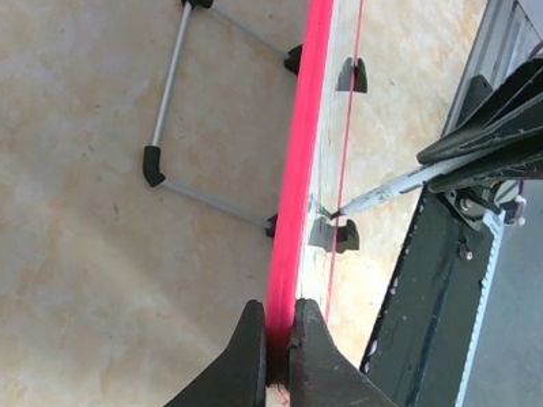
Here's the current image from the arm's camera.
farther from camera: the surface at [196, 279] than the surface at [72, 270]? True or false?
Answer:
True
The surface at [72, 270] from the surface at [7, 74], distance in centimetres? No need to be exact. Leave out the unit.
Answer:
12
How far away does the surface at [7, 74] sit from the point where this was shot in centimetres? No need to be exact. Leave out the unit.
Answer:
34
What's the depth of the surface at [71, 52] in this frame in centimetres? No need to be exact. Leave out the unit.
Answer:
37
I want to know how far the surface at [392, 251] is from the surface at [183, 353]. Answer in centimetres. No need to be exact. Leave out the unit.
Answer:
24
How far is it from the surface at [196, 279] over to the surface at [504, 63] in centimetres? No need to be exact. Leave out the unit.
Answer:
57
